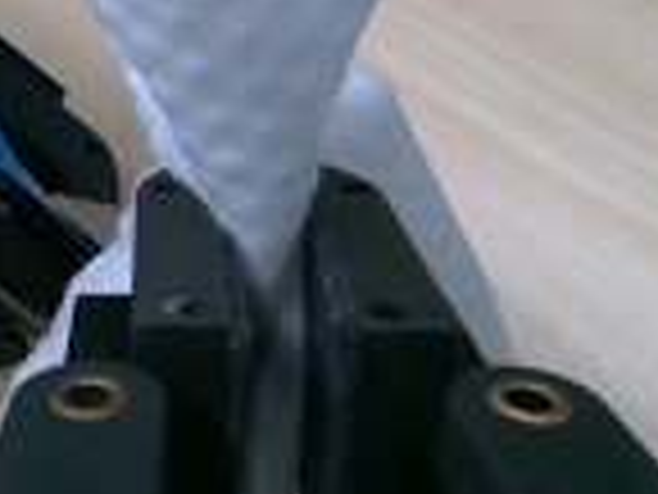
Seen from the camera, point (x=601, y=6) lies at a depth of 240 mm.
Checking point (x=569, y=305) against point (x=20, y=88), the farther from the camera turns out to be point (x=569, y=305).
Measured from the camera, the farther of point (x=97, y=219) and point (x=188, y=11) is point (x=97, y=219).
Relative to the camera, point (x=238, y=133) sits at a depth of 88 mm.
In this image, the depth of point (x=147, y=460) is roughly 62 mm.
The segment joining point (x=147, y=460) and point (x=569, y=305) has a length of 143 mm.
